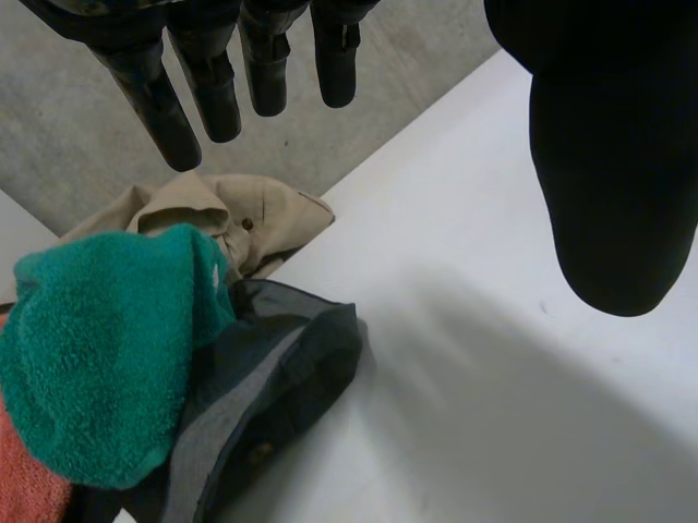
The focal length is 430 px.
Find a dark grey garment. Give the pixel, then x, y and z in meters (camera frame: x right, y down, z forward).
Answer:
[274, 372], at (-0.037, 0.052, 0.207)

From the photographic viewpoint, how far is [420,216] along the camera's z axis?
394 mm

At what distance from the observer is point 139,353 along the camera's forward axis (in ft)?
0.770

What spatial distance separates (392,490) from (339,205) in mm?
446

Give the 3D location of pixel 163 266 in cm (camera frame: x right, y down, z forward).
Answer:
(-12.4, 0.1, 28.3)

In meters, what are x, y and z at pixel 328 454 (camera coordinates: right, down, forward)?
(-0.012, 0.108, 0.241)

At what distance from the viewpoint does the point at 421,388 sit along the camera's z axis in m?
0.233

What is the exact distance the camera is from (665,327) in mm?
172

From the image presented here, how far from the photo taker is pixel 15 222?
58.5 cm

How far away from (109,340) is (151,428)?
5.5 cm

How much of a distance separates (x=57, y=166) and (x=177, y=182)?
236 millimetres

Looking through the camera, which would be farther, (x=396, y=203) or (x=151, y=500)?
(x=396, y=203)

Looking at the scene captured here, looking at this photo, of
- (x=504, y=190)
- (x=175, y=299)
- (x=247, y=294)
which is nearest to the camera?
(x=175, y=299)

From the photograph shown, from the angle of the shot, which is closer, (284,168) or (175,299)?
(175,299)

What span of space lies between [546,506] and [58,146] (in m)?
0.721

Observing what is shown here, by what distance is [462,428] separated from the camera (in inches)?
7.80

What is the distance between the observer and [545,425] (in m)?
0.174

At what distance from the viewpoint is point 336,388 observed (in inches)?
10.43
